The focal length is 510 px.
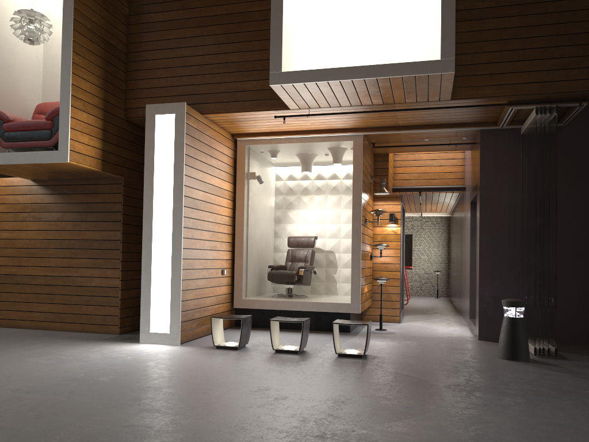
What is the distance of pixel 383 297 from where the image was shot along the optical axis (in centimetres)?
922

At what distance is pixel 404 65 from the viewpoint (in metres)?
5.38

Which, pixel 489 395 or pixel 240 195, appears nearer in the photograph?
pixel 489 395

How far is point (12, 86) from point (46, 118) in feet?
4.21

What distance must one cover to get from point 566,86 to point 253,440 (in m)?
5.28

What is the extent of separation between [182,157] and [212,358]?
102 inches

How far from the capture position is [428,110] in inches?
259

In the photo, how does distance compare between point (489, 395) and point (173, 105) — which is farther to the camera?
point (173, 105)

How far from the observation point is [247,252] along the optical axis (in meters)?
8.22

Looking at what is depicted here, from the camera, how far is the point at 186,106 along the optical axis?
21.4ft

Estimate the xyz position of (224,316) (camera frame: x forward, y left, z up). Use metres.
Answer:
(6.33, 0.87, -0.87)

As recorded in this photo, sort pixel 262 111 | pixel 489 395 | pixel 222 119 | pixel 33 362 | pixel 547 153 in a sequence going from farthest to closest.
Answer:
pixel 222 119 > pixel 262 111 > pixel 547 153 > pixel 33 362 > pixel 489 395

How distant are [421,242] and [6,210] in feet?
40.7

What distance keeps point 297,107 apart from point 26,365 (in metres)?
4.29

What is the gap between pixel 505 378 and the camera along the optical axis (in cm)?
488

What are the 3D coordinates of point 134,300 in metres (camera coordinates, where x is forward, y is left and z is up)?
(7.55, 2.36, -0.80)

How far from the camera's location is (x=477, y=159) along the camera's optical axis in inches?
307

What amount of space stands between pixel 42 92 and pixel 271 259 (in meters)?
4.62

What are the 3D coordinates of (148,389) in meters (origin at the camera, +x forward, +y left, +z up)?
(4.23, 1.22, -1.19)

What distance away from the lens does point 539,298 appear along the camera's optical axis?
6.06 meters

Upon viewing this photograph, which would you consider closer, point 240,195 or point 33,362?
point 33,362

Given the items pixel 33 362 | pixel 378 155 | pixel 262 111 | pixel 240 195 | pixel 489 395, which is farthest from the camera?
pixel 378 155

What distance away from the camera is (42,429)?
3228 millimetres
